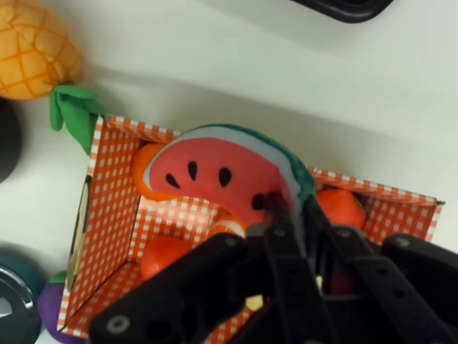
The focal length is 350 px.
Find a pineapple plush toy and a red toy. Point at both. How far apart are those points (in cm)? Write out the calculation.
Pineapple plush toy: at (12, 49), depth ~ 26.6 cm
Red toy: at (165, 250), depth ~ 32.2 cm
Difference in the image plane ~ 19.6 cm
Depth difference = 32.2 - 26.6 = 5.6 cm
Straight-line distance = sqrt(difference in the image plane**2 + depth difference**2) = sqrt(19.6**2 + 5.6**2) = 20.4 cm
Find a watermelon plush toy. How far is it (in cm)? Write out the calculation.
Location: (224, 165)
Opposite edges: (221, 206), (248, 129)
Span in the image = sqrt((248 - 221)**2 + (206 - 129)**2) = 82 px
Real span ~ 4.3 cm
Depth = focal length * real span / span in the image = 350 * 4.3 / 82 = 18.4 cm
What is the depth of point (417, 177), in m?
0.354
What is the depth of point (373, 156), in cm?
35.1
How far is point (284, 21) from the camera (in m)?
0.330
